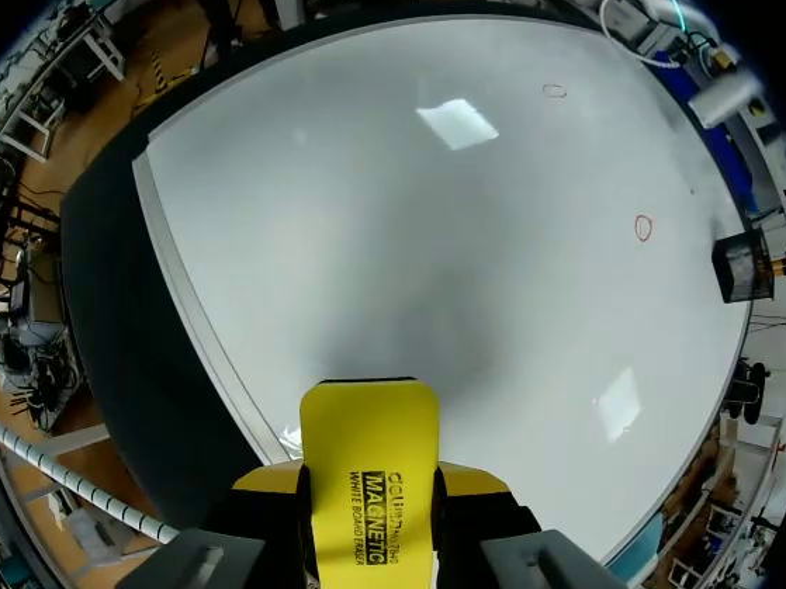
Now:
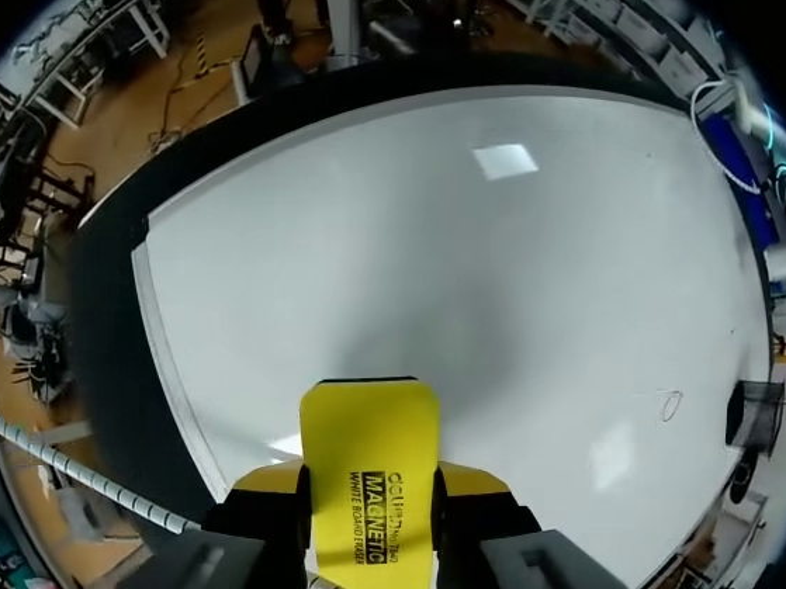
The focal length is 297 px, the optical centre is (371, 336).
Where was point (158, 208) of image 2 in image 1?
[156, 129]
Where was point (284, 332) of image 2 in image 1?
[262, 165]
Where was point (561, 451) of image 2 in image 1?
[536, 239]
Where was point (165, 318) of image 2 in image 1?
[160, 191]
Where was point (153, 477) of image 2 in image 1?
[134, 346]
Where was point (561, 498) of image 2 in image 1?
[558, 293]
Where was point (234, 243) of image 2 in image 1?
[221, 127]
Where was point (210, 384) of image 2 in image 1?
[197, 222]
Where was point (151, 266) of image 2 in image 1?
[150, 163]
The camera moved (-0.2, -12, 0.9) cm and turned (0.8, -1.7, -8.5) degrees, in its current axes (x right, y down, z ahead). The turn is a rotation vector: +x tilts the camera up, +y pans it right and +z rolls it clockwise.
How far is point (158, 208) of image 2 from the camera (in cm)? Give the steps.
In image 1: (156, 129)
Lens distortion: too large to triangulate
Estimated depth ≈ 16.6 cm
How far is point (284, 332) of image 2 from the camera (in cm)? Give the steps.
In image 1: (262, 165)
Lens distortion: too large to triangulate
Estimated depth ≈ 16.1 cm
